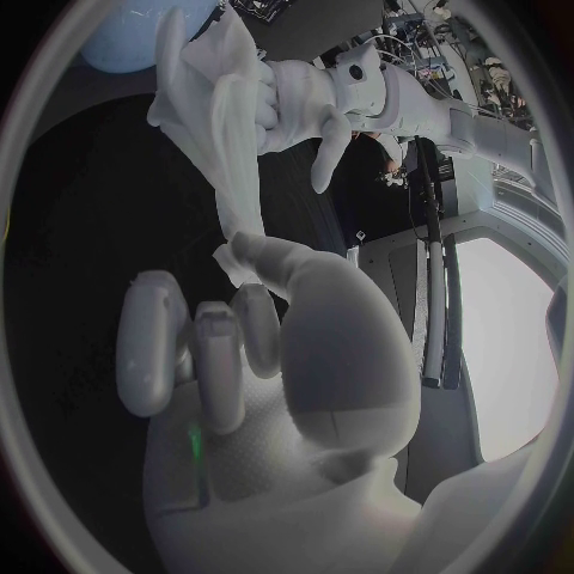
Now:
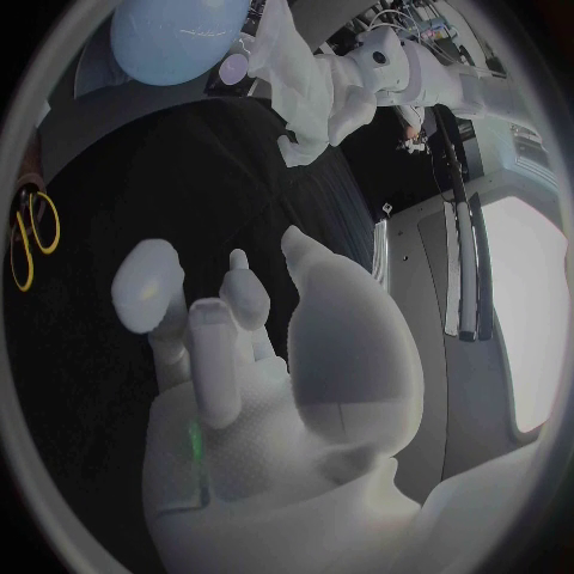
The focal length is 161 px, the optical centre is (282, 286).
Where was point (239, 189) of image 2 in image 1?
[208, 194]
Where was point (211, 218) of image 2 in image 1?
[173, 220]
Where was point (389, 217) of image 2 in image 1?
[361, 244]
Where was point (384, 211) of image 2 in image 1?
[357, 237]
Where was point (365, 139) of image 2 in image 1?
[347, 166]
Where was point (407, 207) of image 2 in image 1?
[379, 237]
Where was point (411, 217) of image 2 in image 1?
[383, 247]
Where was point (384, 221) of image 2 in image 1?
[356, 248]
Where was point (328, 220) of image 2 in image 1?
[299, 240]
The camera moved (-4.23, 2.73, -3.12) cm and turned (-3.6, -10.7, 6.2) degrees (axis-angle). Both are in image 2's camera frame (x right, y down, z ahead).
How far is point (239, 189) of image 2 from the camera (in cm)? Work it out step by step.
In image 1: (208, 194)
Lens distortion: too large to triangulate
Estimated depth ≈ 69.0 cm
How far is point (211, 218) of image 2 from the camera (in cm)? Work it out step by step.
In image 1: (173, 220)
Lens distortion: too large to triangulate
Estimated depth ≈ 56.9 cm
